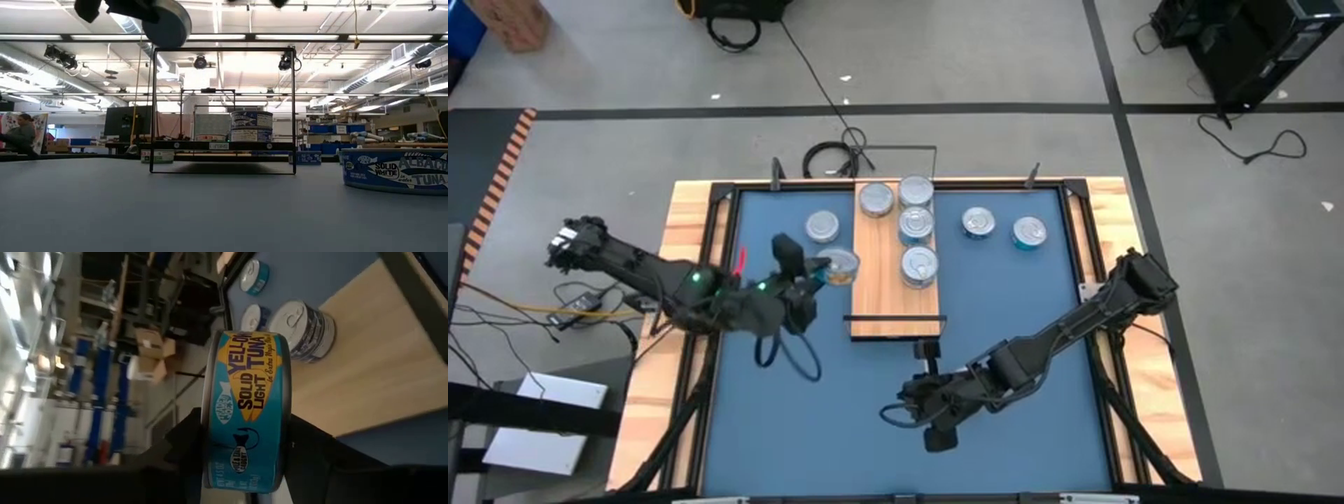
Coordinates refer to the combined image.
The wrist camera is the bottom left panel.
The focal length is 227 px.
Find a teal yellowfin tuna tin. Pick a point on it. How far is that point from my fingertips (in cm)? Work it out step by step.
Where the fingertips would meet: at (246, 419), depth ≈ 11.0 cm
Teal yellowfin tuna tin: at (244, 410), depth ≈ 8.6 cm
Forward = object depth - fingertip depth = 8.6 - 11.0 = -2.4 cm
Right of the fingertips ≈ -0.3 cm
Down from the fingertips ≈ -0.8 cm
Distance = √(forward² + right² + down²) = √((-2.4)² + (-0.3)² + (-0.8)²) = 2.5 cm
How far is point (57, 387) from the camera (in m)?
4.435
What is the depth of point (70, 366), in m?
4.595
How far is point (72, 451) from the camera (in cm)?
415.6
